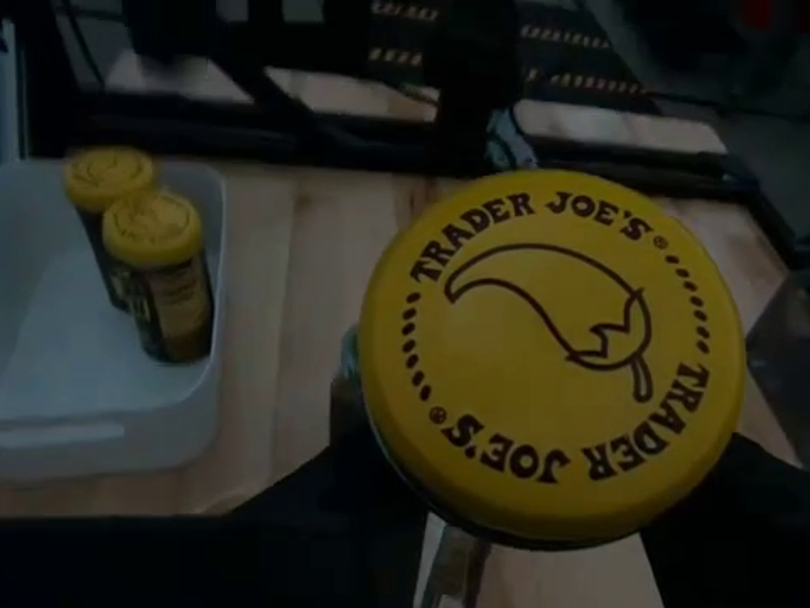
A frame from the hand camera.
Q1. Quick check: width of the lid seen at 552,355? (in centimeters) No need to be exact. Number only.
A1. 5

